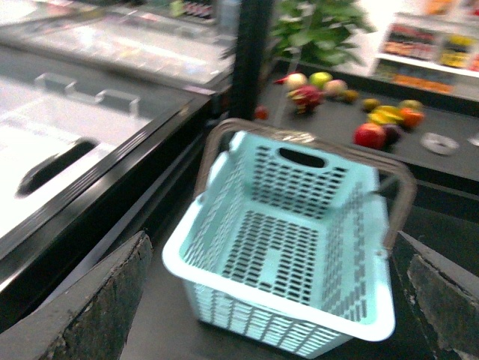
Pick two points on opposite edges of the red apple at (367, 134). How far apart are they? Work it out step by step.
Real size ≈ 10.5 cm
Edges: (355, 131), (385, 139)
Size in pixels = √((385 − 355)² + (139 − 131)²) = 31 px
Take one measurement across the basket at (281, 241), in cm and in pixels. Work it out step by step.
Real size ≈ 29.1 cm
Edges: (188, 209), (388, 271)
Size in pixels = √((388 − 188)² + (271 − 209)²) = 209 px
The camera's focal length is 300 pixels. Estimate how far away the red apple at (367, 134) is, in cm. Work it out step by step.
Distance = focal length × real size ÷ size in pixels = 300 × 10.5 ÷ 31 = 101.6 cm
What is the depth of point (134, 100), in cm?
85.8
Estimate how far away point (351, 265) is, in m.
0.488
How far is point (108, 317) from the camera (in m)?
0.075
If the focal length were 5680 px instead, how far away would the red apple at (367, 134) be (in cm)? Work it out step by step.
Distance = focal length × real size ÷ size in pixels = 5680 × 10.5 ÷ 31 = 1923.9 cm
